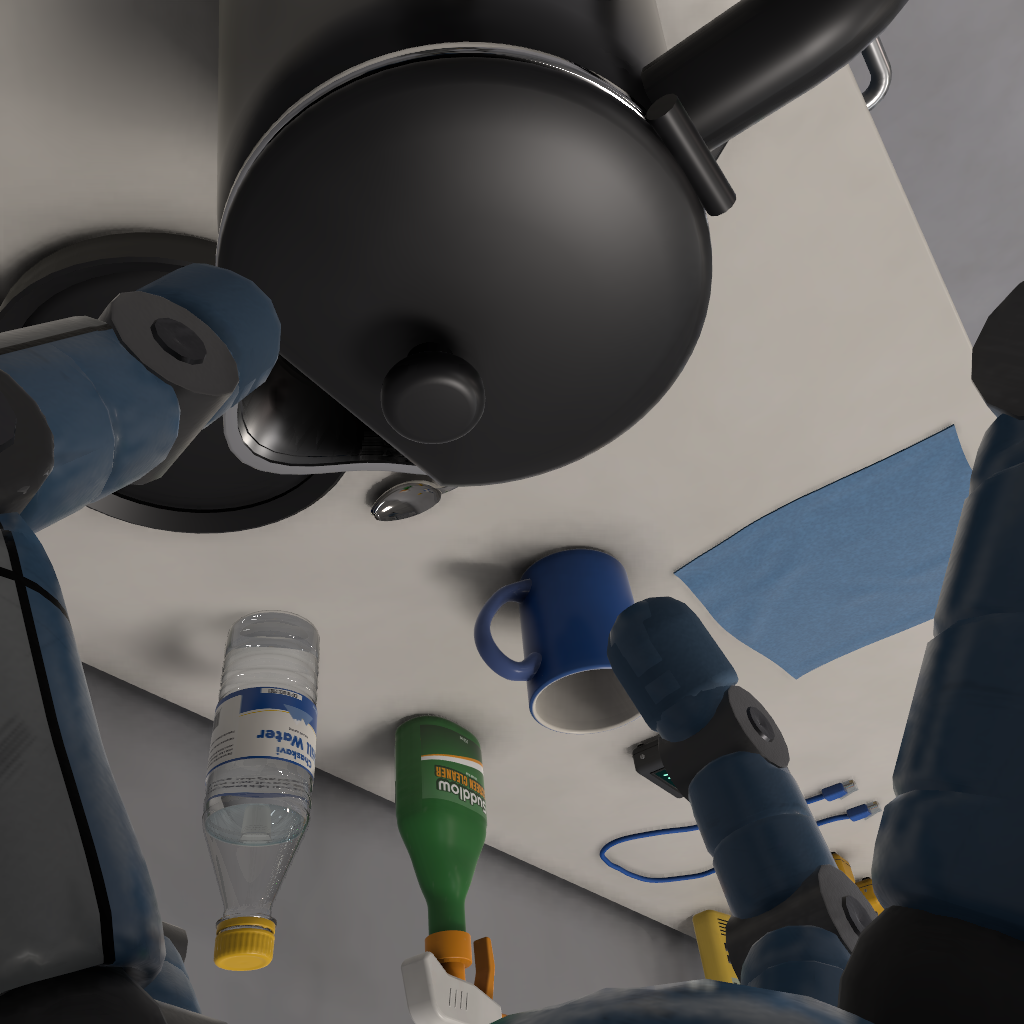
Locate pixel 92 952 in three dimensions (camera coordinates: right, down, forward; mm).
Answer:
(-20, 21, 44)

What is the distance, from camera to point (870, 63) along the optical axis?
45.6 cm

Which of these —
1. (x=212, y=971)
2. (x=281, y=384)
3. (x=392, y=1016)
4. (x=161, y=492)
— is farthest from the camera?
(x=392, y=1016)

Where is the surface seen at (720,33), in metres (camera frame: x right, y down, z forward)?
(0.045, -0.103, 0.195)

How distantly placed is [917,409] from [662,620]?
46.5 centimetres

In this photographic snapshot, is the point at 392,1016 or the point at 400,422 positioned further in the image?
the point at 392,1016

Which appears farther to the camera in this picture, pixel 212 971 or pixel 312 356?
pixel 212 971

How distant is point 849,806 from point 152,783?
691 millimetres

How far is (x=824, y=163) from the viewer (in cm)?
41.8

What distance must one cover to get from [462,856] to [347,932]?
0.470ft

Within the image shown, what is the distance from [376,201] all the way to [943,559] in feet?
1.89

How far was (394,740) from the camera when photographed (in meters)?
0.77

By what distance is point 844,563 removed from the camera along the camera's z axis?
2.106ft

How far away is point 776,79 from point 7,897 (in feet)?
0.67

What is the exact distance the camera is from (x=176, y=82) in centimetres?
36.5

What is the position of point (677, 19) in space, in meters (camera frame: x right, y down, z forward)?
(0.066, -0.197, 0.366)

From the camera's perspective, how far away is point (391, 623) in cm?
64.4

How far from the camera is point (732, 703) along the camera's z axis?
0.13 meters

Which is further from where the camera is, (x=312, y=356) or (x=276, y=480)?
(x=276, y=480)

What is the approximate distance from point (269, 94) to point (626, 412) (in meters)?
0.12

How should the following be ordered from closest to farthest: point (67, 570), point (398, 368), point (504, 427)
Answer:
point (398, 368), point (504, 427), point (67, 570)

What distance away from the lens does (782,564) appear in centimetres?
63.5

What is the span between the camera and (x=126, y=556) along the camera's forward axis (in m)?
0.57
